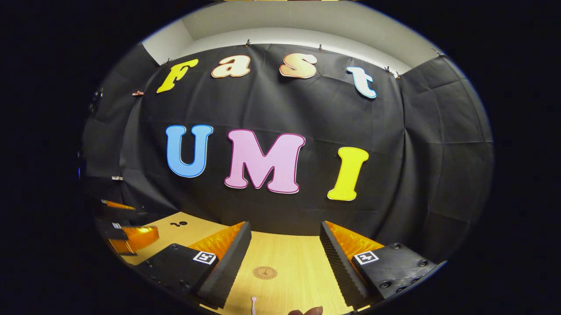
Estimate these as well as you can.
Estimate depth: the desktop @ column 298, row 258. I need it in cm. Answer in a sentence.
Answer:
In this image, the depth of the desktop @ column 298, row 258 is roughly 48.9 cm.
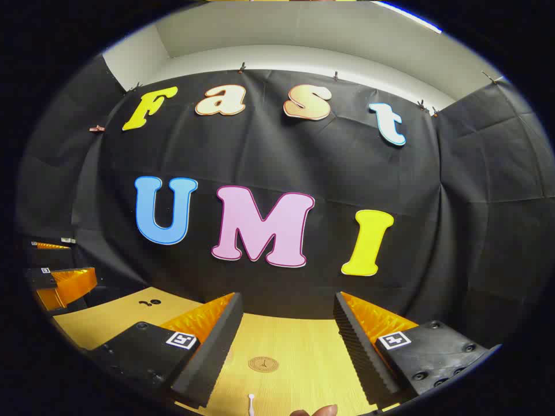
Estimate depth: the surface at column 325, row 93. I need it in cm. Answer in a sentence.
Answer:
In this image, the depth of the surface at column 325, row 93 is roughly 70.8 cm.
